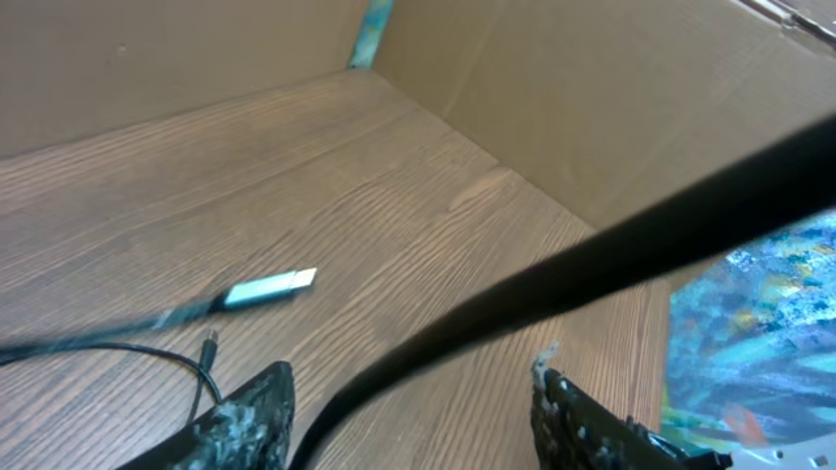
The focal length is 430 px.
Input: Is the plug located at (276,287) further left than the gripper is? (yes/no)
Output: yes
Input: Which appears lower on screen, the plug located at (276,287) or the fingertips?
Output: the fingertips
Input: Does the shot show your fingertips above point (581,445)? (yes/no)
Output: yes
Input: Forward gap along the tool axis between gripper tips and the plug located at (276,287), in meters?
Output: roughly 0.339 m
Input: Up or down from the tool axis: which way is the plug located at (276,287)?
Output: down
